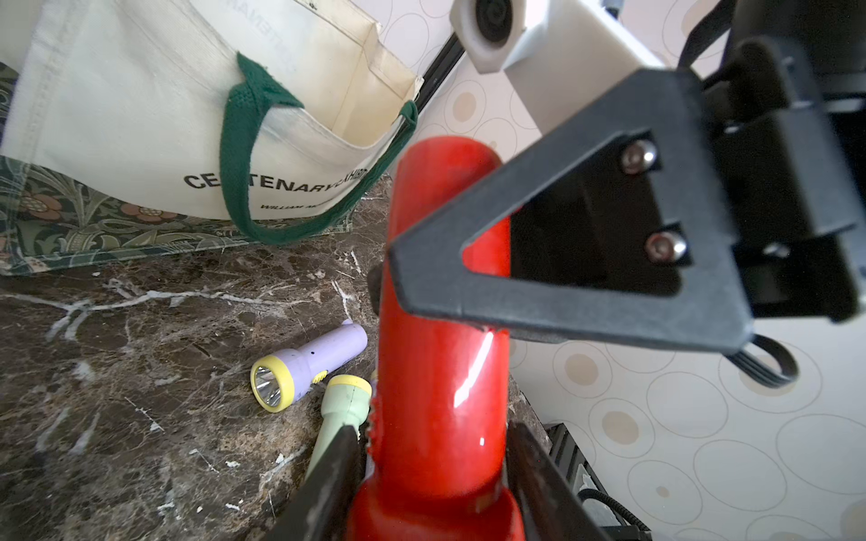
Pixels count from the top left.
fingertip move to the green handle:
Left 8.7cm, then up 9.4cm, then forward 11.6cm
